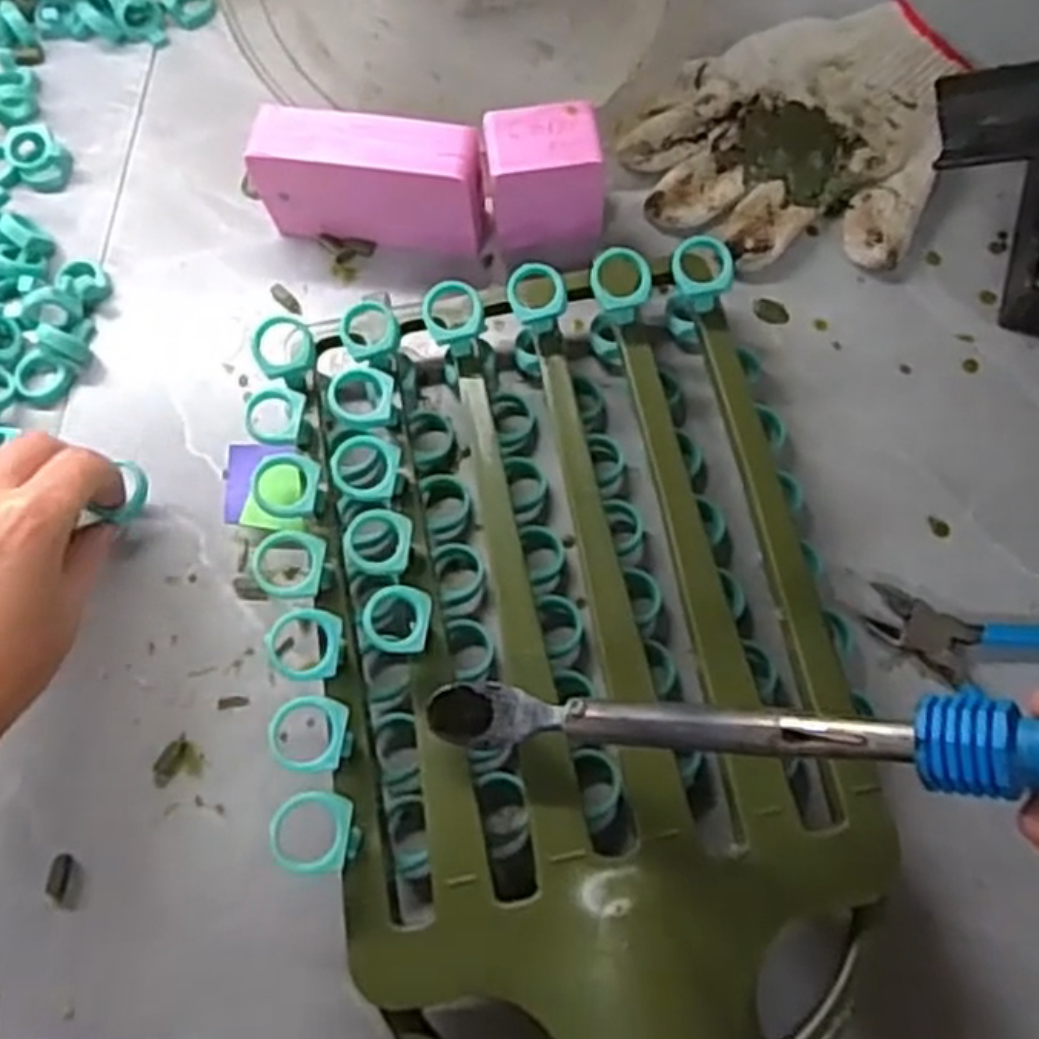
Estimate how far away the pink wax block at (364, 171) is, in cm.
50.1
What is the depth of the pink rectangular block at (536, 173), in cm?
49.8
